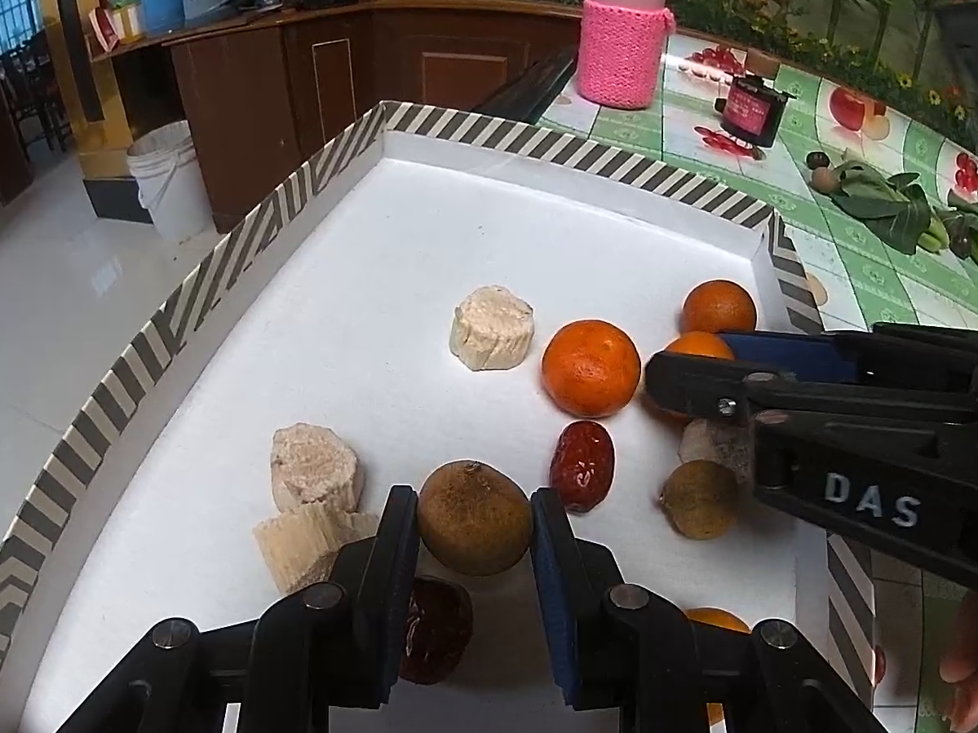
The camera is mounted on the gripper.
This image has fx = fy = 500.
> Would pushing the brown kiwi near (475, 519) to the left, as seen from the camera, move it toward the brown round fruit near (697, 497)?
No.
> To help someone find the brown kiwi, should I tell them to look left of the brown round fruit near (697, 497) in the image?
Yes.
